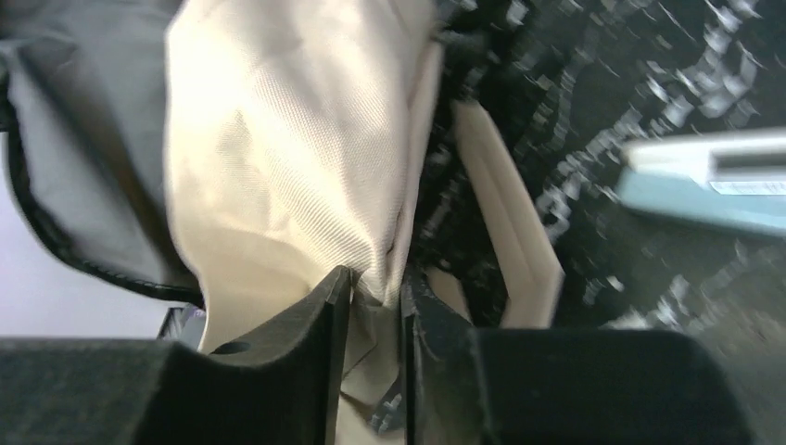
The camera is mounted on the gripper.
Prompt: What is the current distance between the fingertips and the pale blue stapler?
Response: Around 18.5 cm to the pale blue stapler.

